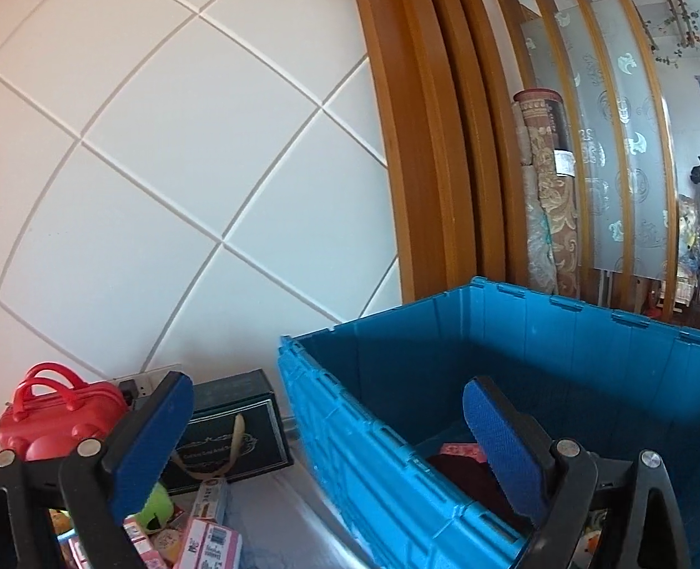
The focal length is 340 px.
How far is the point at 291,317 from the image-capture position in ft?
2.71

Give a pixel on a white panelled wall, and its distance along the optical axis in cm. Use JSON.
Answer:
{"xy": [133, 154], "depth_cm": 58.6}

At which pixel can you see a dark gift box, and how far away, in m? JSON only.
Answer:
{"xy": [227, 432], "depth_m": 0.530}

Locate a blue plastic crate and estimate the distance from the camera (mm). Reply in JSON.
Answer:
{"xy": [383, 454], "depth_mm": 239}

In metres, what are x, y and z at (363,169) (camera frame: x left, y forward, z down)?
(-0.039, 0.857, -0.299)

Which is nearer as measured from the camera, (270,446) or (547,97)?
(270,446)

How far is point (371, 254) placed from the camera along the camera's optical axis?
90.9 cm

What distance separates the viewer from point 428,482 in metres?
0.20

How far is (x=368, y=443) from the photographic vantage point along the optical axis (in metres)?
0.26

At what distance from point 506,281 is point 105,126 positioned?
1.19 m

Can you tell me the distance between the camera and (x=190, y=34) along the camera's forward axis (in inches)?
22.85

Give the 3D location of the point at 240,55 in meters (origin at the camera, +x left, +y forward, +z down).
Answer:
(0.251, 0.652, -0.547)

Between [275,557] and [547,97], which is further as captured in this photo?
[547,97]

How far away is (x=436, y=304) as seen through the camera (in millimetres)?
600

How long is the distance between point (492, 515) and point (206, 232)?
71.8cm

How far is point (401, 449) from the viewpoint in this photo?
228 mm

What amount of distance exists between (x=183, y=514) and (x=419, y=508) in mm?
483

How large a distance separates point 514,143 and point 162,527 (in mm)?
1278

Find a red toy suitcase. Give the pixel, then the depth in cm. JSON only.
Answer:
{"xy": [55, 415], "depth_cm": 38.4}

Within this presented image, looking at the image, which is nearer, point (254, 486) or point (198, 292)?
point (254, 486)

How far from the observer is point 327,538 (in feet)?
1.36
